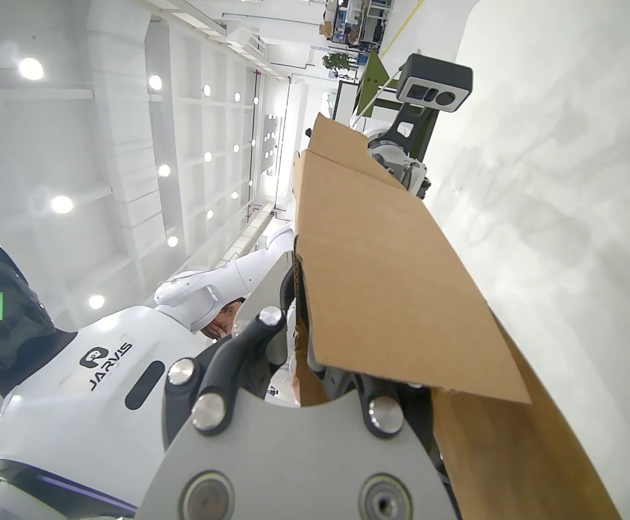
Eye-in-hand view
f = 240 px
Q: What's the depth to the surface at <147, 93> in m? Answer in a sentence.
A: That's 3.50 metres.
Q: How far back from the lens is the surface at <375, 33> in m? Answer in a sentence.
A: The surface at <375, 33> sits about 3.71 metres away.
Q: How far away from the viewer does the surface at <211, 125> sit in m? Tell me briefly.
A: 4.82 metres.
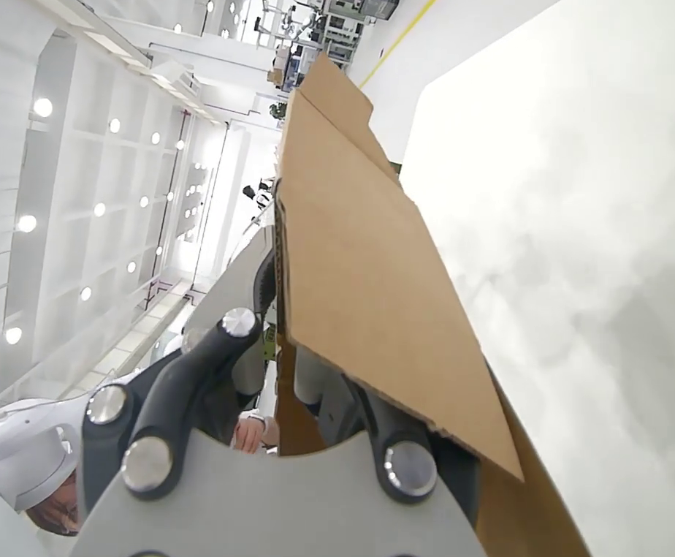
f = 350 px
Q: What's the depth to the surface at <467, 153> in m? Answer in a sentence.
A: That's 0.45 metres.
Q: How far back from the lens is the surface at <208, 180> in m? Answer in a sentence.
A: The surface at <208, 180> sits about 6.04 metres away.
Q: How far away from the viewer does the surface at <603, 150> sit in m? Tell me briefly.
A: 0.26 metres.
